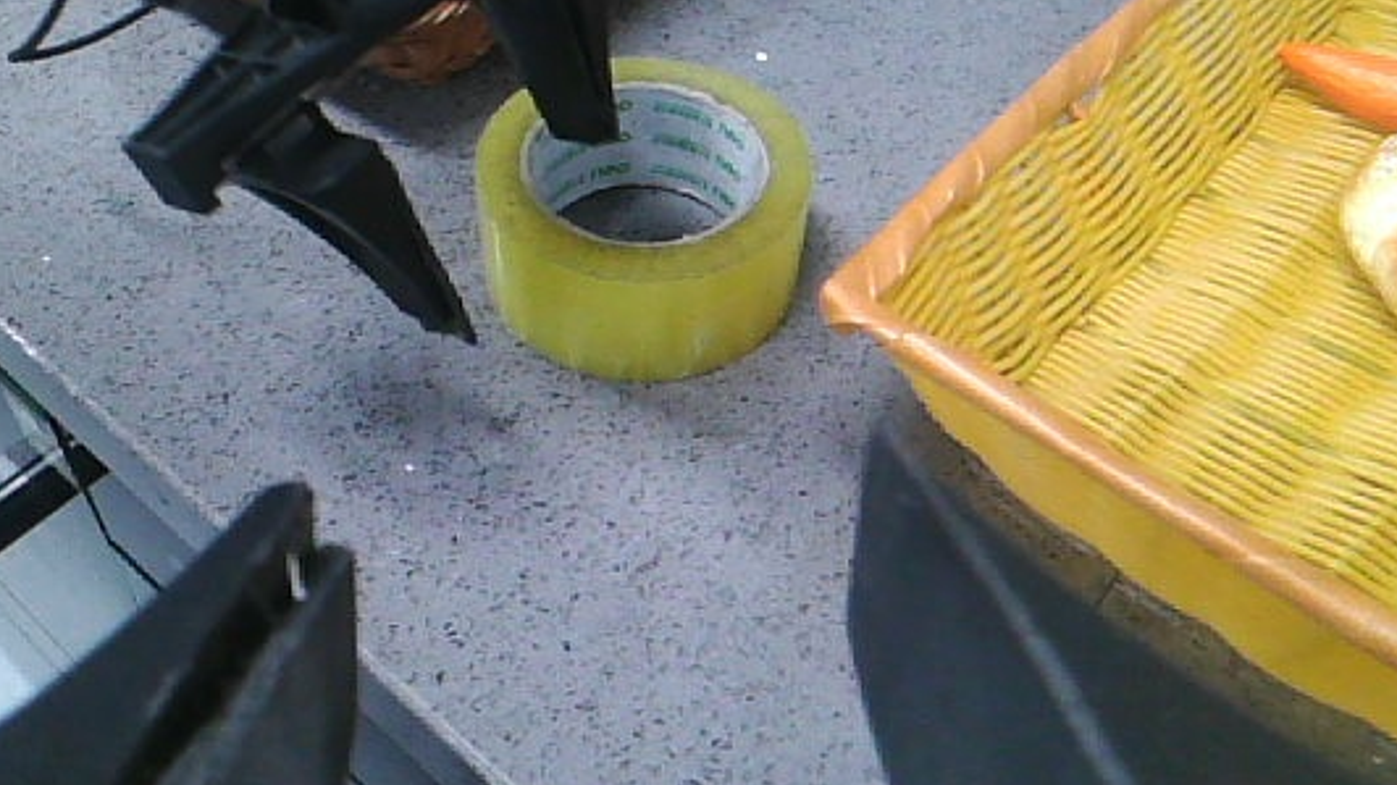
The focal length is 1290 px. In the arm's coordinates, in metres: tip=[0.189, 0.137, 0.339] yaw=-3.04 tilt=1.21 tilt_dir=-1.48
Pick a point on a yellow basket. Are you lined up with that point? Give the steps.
Yellow basket: at (1122, 297)
Spot straight below the gripper: below the image
Gap right in the image ≈ 0.176 m
Gap up in the image ≈ 0.233 m
Image right, in the arm's axes = (cos(yaw), sin(yaw)) = (cos(-3.04), sin(-3.04)) = (-0.995, -0.101)
Image up, in the arm's axes = (-sin(yaw), cos(yaw)) = (0.101, -0.995)
Move = gap right * image right + gap up * image up = 0.176 * (-0.995, -0.101) + 0.233 * (0.101, -0.995) = (-0.152, -0.250) m
Goal = tip + move = (0.189, 0.137) + (-0.152, -0.250) = (0.037, -0.113) m
Length of the move = sqrt((-0.152)^2 + (-0.250)^2) = 0.293 m
Lined up (within 0.02 m)? 0.293 >= 0.02, so no
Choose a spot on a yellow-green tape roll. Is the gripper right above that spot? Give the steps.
Yellow-green tape roll: at (615, 308)
Spot straight below the gripper: below the image
Gap right in the image ≈ 0.009 m
Gap up in the image ≈ 0.211 m
Image right, in the arm's axes = (cos(yaw), sin(yaw)) = (cos(-3.04), sin(-3.04)) = (-0.995, -0.101)
Image up, in the arm's axes = (-sin(yaw), cos(yaw)) = (0.101, -0.995)
Move = gap right * image right + gap up * image up = 0.009 * (-0.995, -0.101) + 0.211 * (0.101, -0.995) = (0.012, -0.211) m
Goal = tip + move = (0.189, 0.137) + (0.012, -0.211) = (0.201, -0.074) m
Length of the move = sqrt(0.012^2 + (-0.211)^2) = 0.211 m
Lined up (within 0.02 m)? 0.211 >= 0.02, so no
